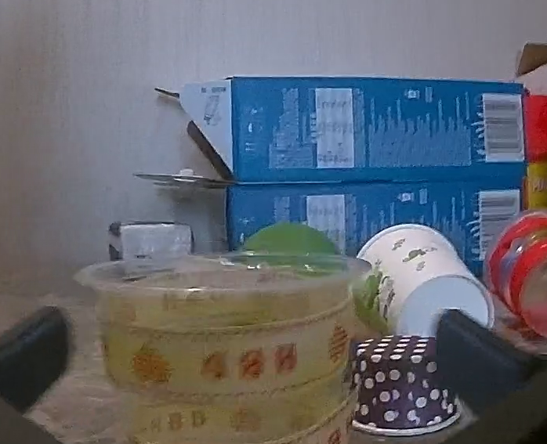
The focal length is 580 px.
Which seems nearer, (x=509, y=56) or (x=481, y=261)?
(x=481, y=261)

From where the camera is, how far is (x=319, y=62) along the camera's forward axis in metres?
0.825

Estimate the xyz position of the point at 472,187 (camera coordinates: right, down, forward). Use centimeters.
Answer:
(20.5, -3.3, 57.8)

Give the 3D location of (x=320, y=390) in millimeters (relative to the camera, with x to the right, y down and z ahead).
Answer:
(10, 35, 119)

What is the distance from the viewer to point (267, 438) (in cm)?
11.5

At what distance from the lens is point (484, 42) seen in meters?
0.855

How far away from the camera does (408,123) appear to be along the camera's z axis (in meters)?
0.567

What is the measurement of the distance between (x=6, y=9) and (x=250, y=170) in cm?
50.5

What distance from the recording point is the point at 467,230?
1.900 feet

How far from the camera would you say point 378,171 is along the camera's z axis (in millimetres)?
567

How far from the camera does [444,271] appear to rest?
0.908 feet

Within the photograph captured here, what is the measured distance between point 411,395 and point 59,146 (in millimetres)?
695

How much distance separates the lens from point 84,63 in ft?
2.570

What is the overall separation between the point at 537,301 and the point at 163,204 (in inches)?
22.96

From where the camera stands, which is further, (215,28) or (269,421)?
(215,28)

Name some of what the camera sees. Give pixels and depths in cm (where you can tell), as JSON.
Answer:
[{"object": "small purple polka-dot cup", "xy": [405, 390], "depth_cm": 21.1}, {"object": "clear plastic cup", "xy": [229, 359]}, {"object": "red container", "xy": [546, 284], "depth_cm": 31.4}]

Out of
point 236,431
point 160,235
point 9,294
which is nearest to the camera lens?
point 236,431

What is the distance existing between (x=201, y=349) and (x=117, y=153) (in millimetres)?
721
